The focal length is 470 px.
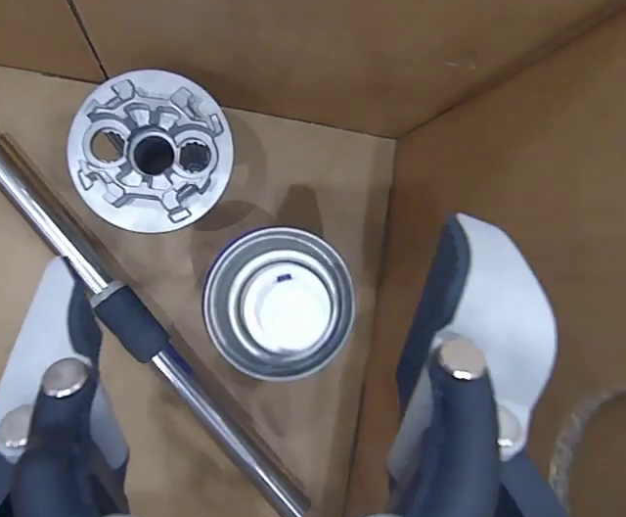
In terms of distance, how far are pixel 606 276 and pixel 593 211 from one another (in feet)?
0.056

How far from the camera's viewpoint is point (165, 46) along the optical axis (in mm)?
163

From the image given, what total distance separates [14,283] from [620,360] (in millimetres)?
227

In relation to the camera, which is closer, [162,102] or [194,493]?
[162,102]

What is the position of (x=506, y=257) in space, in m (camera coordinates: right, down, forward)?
(0.039, 0.001, 0.100)

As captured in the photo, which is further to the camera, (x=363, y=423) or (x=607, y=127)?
(x=363, y=423)

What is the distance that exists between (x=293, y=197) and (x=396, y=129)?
60 mm

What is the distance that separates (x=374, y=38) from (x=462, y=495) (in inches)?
4.90

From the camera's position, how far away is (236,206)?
8.87 inches

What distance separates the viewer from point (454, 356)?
88 mm

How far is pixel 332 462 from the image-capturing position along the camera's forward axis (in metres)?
0.243

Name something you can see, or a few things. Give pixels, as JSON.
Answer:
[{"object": "metal can", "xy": [280, 305]}]

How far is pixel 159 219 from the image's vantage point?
0.556 ft

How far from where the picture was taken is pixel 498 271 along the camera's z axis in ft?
0.323

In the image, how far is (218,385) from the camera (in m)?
0.228

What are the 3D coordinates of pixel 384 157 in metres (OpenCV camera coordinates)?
(0.035, -0.048, 0.240)

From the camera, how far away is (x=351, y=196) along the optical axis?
237 mm

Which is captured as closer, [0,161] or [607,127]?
[607,127]
